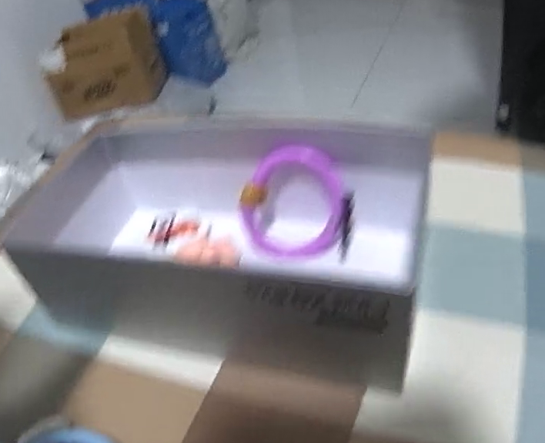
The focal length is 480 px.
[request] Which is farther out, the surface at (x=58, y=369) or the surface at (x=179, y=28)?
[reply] surface at (x=179, y=28)
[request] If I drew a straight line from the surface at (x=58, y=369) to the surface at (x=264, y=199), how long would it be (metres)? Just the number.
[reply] 0.132
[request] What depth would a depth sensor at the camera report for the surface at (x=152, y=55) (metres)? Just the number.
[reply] 1.165
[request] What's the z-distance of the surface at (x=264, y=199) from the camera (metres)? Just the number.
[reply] 0.235
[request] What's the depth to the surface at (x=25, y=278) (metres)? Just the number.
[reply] 0.206
